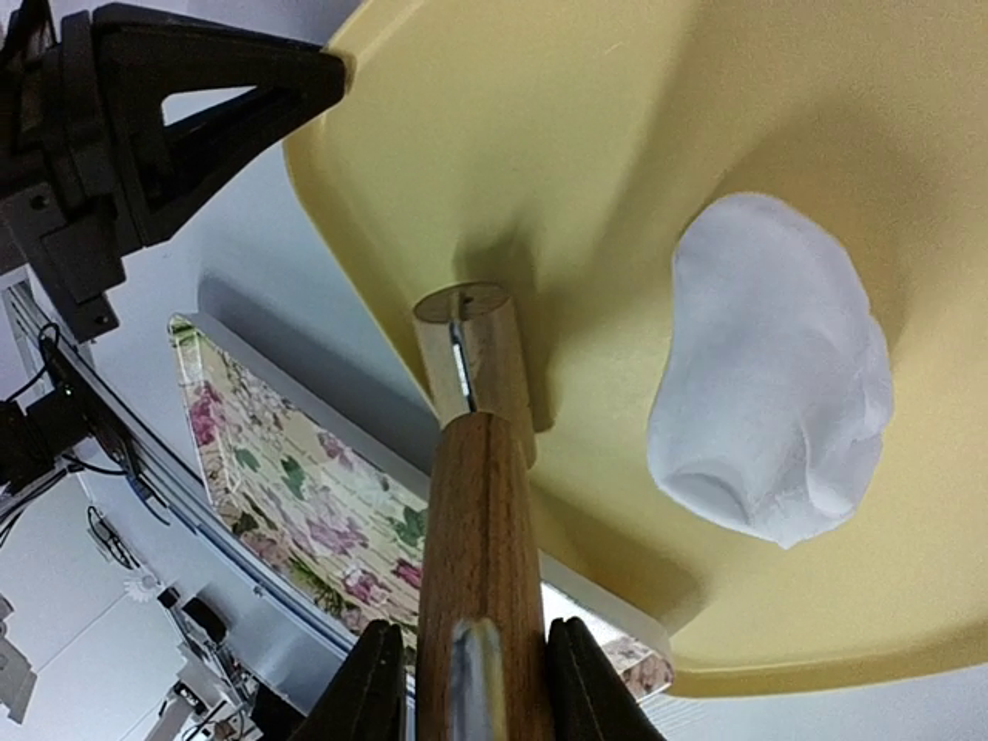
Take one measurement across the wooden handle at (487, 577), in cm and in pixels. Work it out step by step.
Physical size ≈ 2.2 cm
Endpoints: (424, 579), (538, 576)
Size in pixels = √((538 − 424)² + (579 − 576)²) = 114 px
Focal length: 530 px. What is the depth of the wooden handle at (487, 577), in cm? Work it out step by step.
Distance = focal length × physical size ÷ size in pixels = 530 × 2.2 ÷ 114 = 10.2 cm
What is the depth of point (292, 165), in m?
0.179
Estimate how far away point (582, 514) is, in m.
0.204
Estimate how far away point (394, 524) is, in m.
0.252
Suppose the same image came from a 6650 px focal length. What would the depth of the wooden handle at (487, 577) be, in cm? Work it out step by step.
Distance = focal length × physical size ÷ size in pixels = 6650 × 2.2 ÷ 114 = 128.3 cm
